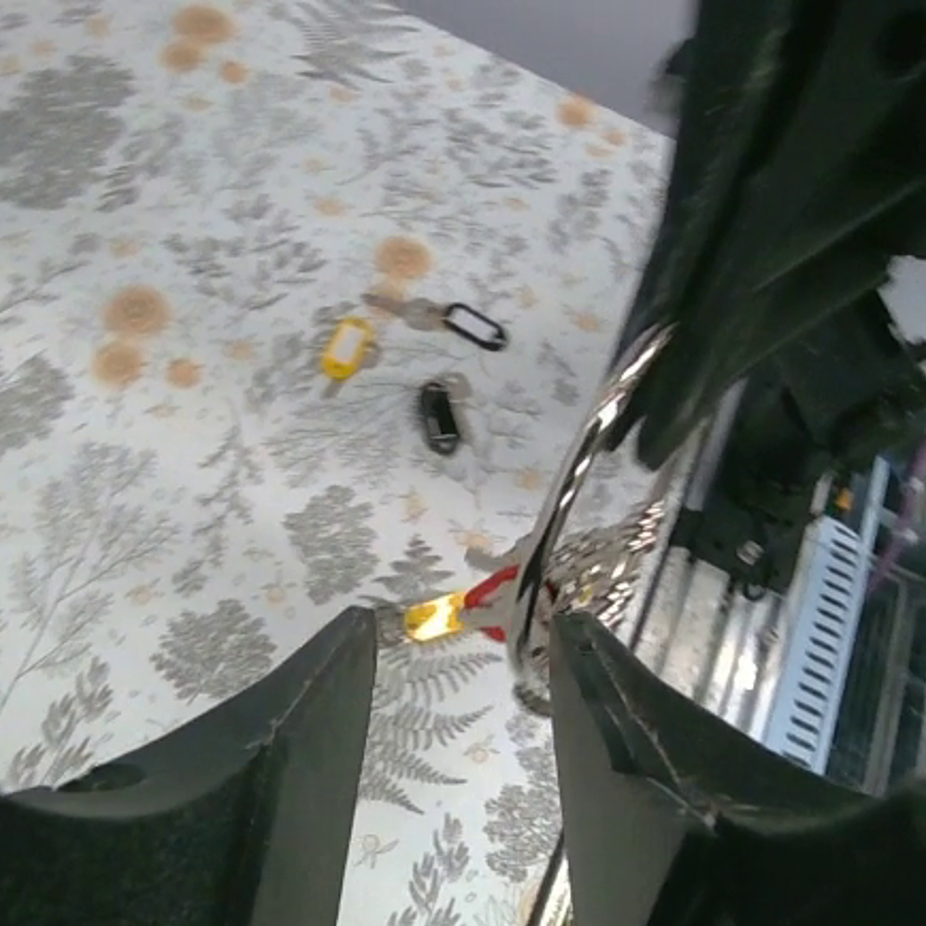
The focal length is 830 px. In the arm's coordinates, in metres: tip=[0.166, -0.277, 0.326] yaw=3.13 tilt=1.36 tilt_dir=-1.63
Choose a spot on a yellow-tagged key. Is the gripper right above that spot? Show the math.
Yellow-tagged key: at (352, 339)
Spot straight below the gripper: (334, 832)
Offset right in the image ≈ -0.013 m, after correcting for the viewing angle (in raw pixels, the point is right of the landing spot)
Offset up in the image ≈ 0.301 m
Image right, in the arm's axes = (cos(yaw), sin(yaw)) = (cos(3.13), sin(3.13)) = (-1.000, 0.012)
Image up, in the arm's axes = (-sin(yaw), cos(yaw)) = (-0.012, -1.000)
Move = offset right · image right + offset up · image up = -0.013 · (-1.000, 0.012) + 0.301 · (-0.012, -1.000) = (0.009, -0.301) m
Target = tip + move = (0.166, -0.277) + (0.009, -0.301) = (0.175, -0.578) m
Distance to move = √(0.009² + (-0.301)²) = 0.301 m
Lined up (within 0.02 m)? 0.301 ≥ 0.02, so no
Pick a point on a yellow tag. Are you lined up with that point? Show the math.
Yellow tag: at (433, 618)
Spot straight below the gripper: (334, 832)
Offset right in the image ≈ 0.046 m
Offset up in the image ≈ 0.115 m
Image right, in the arm's axes = (cos(yaw), sin(yaw)) = (cos(3.13), sin(3.13)) = (-1.000, 0.012)
Image up, in the arm's axes = (-sin(yaw), cos(yaw)) = (-0.012, -1.000)
Move = offset right · image right + offset up · image up = 0.046 · (-1.000, 0.012) + 0.115 · (-0.012, -1.000) = (-0.047, -0.114) m
Target = tip + move = (0.166, -0.277) + (-0.047, -0.114) = (0.119, -0.391) m
Distance to move = √((-0.047)² + (-0.114)²) = 0.123 m
Lined up (within 0.02 m)? 0.123 ≥ 0.02, so no
